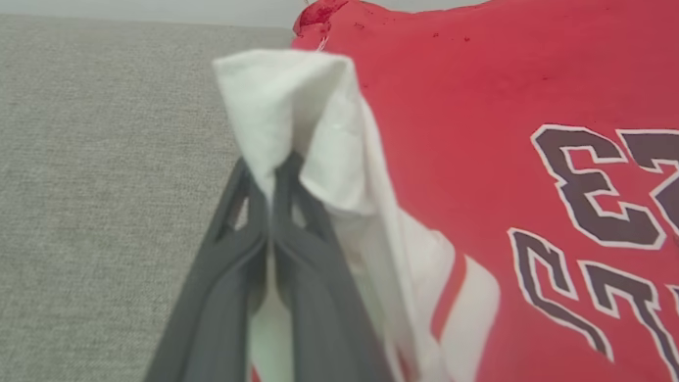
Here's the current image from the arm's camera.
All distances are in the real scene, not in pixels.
how far point column 133, row 244 from point column 659, row 239
No need to be exact.
Roughly 22 cm

Let me know whether point column 481, row 240 is farther from the camera than 40 cm. Write 1 for yes and 0 for no.
0

What depth would a depth sensor at the camera report for point column 26, row 324? No need to be exact.
Roughly 15 cm

What depth does the camera see point column 136, row 156 at? No need to be exact.
Roughly 22 cm

How far from the camera would you say point column 75, row 224 is? No need to be exact.
Roughly 18 cm

What's the 3D distance point column 75, row 224 to point column 136, row 156? No need to be exact.
Roughly 5 cm

Which is the more faraway one, point column 659, row 239 or point column 133, row 244?
Point column 659, row 239

